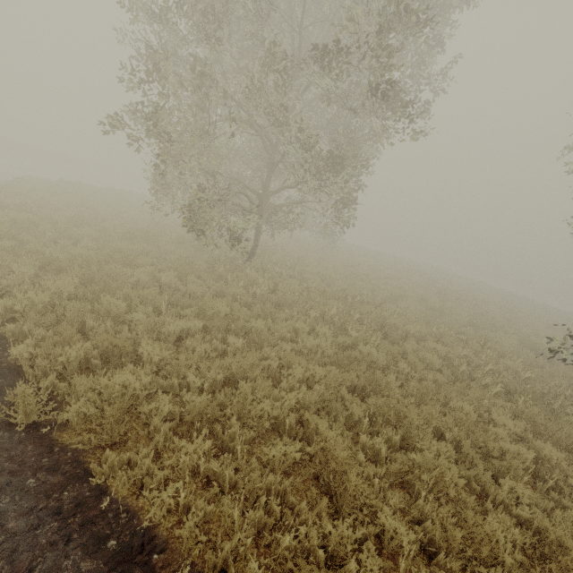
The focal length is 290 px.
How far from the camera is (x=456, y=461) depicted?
521 centimetres

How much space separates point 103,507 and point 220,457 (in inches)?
53.8

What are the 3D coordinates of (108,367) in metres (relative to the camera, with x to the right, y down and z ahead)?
(-3.22, 1.47, 5.19)

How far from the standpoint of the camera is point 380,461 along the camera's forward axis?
15.3ft

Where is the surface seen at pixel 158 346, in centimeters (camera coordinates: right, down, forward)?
(-233, 108, 520)

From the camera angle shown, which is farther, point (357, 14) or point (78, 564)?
point (357, 14)

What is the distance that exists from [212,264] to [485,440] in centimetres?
1008

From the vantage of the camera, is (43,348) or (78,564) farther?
(43,348)

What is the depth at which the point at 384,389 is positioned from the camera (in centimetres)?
638

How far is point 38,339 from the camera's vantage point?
5094 millimetres

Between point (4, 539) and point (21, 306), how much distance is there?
13.7ft

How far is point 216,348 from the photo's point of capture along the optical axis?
21.1 ft

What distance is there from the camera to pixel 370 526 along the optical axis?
11.1 ft

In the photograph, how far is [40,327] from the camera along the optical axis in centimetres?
550

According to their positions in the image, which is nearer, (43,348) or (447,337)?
(43,348)

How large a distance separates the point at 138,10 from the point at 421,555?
14.4 metres

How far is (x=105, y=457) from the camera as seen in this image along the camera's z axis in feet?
11.4

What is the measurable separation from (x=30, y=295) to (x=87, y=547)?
4.76m

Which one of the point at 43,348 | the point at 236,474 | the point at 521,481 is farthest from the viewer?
the point at 521,481

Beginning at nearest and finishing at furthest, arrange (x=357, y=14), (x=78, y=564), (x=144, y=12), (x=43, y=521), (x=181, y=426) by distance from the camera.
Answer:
(x=78, y=564) < (x=43, y=521) < (x=181, y=426) < (x=357, y=14) < (x=144, y=12)

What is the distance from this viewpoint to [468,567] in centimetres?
331

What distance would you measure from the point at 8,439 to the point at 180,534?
8.20 ft
